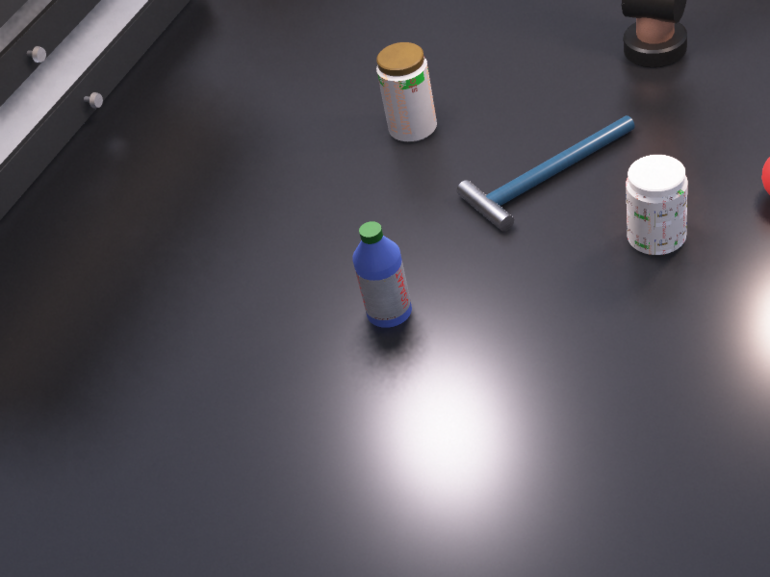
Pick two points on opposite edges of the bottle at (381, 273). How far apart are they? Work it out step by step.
True span ≈ 6.2 cm
Edges: (358, 279), (403, 268)
Span in pixels = sqrt((403 - 358)^2 + (279 - 268)^2) = 46 px
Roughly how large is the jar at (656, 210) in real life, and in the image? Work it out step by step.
True span ≈ 13.9 cm
Edges: (656, 155), (656, 254)
Span in pixels = 254 - 155 = 99 px
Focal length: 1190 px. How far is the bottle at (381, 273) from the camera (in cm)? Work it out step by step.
Distance from the camera = focal length * true span / span in pixels = 1190 * 6.2 / 46 = 160.4 cm
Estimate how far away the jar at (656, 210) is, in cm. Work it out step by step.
Distance from the camera = focal length * true span / span in pixels = 1190 * 13.9 / 99 = 167.1 cm
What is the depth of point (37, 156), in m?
1.999
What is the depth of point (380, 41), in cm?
216.1
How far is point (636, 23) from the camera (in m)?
1.972
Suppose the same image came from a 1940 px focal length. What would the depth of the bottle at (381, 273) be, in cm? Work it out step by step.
Distance from the camera = focal length * true span / span in pixels = 1940 * 6.2 / 46 = 261.5 cm
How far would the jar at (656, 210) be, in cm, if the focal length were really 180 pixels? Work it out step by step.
Distance from the camera = focal length * true span / span in pixels = 180 * 13.9 / 99 = 25.3 cm
